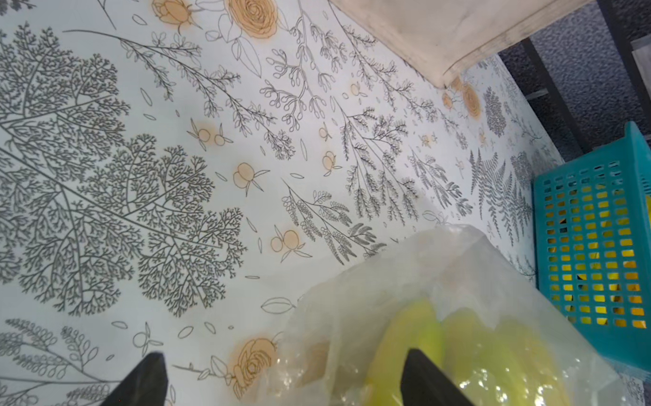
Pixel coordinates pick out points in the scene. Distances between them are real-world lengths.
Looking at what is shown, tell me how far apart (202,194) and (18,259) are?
0.08 metres

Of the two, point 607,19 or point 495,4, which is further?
point 607,19

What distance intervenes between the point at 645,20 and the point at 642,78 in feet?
0.29

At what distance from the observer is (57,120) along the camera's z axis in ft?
0.39

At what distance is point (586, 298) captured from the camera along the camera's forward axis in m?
0.39

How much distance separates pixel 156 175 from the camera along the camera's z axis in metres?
0.14

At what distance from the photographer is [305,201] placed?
20.7 cm

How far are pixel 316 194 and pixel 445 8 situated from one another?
0.554ft

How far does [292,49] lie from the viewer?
21.6 centimetres

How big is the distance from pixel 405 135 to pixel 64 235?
0.26 metres

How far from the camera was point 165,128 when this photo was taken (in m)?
0.15

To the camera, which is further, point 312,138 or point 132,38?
point 312,138

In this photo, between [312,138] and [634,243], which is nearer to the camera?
[312,138]

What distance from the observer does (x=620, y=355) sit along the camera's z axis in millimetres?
356

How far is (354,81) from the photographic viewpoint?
0.845 feet

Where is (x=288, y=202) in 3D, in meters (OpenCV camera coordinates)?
(-0.024, -0.001, 0.197)

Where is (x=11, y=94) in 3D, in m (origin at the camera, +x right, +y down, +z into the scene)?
(-0.126, -0.041, 0.109)

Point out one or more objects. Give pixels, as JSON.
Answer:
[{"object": "banana", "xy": [394, 375]}]
